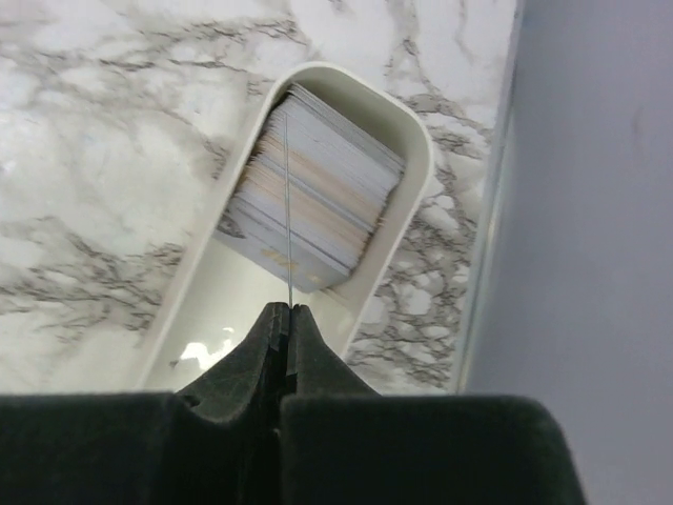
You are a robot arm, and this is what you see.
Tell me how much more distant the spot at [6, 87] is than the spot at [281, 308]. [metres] 0.111 m
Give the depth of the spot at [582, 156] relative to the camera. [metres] 0.337 m
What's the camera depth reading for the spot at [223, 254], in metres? 0.305 m
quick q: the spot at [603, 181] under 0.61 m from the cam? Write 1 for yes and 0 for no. 1
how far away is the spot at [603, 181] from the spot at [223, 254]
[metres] 0.262 m
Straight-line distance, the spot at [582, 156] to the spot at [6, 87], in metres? 0.377 m
